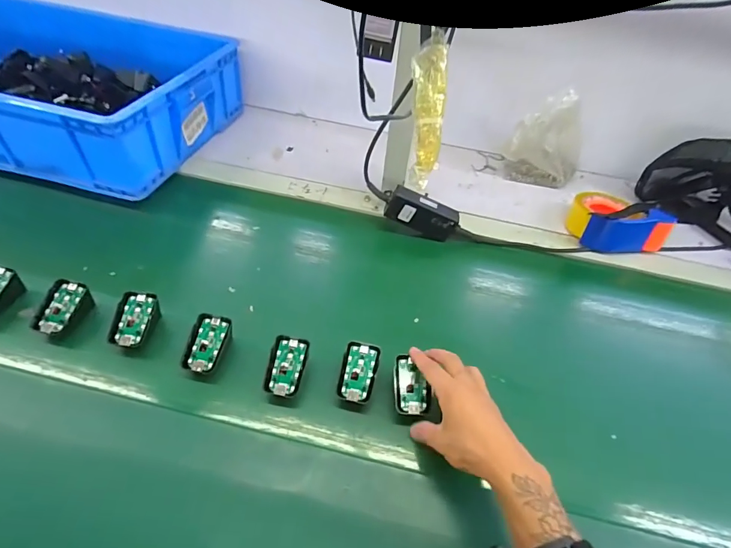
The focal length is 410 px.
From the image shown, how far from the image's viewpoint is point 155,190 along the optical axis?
0.710m

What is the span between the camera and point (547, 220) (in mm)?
747

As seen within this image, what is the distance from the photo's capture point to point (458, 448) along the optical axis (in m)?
0.390

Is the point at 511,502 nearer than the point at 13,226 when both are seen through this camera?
Yes

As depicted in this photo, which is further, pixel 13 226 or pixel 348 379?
pixel 13 226

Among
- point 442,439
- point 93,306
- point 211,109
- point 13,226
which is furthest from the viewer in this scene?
point 211,109

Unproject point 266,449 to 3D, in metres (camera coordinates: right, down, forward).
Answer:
(-0.103, 0.184, 0.434)

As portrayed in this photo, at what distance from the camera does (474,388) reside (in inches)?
17.06

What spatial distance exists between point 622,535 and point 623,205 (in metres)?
0.523

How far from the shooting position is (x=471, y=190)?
79.5cm

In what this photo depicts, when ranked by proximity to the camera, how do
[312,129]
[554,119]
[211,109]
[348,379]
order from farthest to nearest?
[312,129]
[211,109]
[554,119]
[348,379]

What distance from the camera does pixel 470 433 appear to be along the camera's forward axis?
1.268ft

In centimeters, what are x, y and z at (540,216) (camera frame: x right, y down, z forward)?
(32.3, -10.7, 75.5)

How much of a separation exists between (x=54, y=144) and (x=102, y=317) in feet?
0.995

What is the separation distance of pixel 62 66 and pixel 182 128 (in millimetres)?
326

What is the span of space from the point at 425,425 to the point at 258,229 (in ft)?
1.323

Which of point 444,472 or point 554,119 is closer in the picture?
point 444,472

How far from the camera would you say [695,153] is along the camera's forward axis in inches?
29.62

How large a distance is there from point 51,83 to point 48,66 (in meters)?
0.030

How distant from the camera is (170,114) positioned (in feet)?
2.278

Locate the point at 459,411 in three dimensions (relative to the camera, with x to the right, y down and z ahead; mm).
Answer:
(92, 134, 403)

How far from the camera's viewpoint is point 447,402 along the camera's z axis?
412 mm

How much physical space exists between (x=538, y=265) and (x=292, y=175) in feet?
1.576
